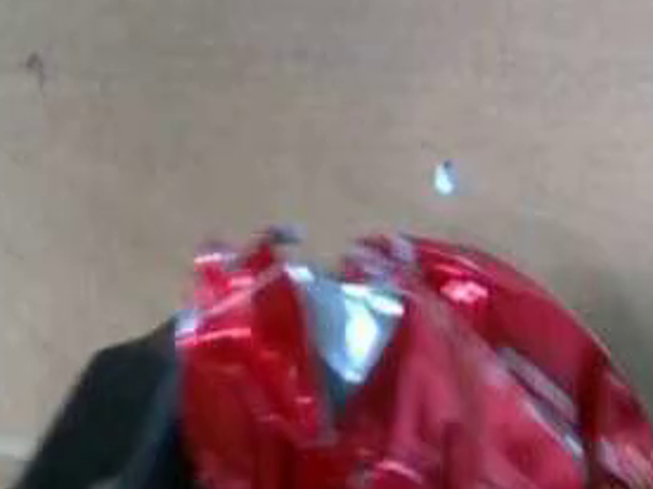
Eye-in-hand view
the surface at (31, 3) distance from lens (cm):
20
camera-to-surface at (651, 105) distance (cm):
16
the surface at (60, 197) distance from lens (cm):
18
